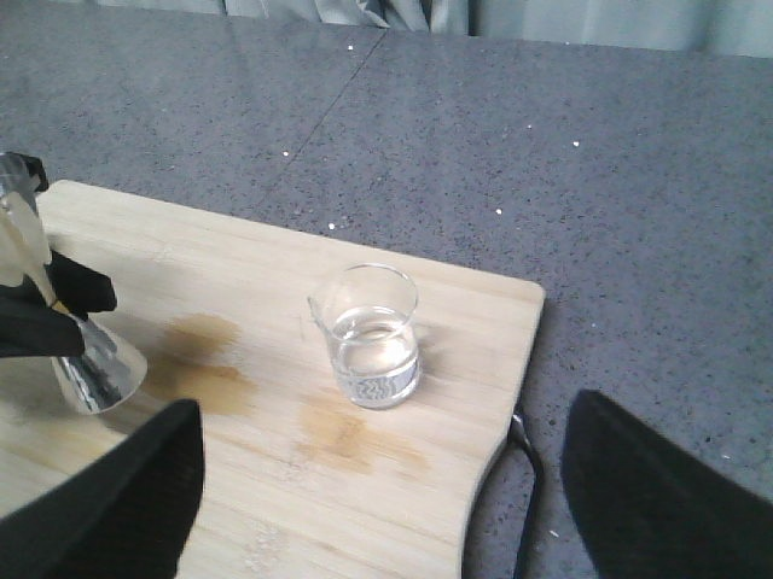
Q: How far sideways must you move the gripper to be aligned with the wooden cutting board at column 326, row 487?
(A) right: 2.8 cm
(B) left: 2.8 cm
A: (B) left: 2.8 cm
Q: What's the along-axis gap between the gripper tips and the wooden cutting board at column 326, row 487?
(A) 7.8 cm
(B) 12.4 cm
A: (B) 12.4 cm
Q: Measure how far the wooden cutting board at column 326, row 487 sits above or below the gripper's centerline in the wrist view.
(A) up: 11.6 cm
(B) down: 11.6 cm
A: (B) down: 11.6 cm
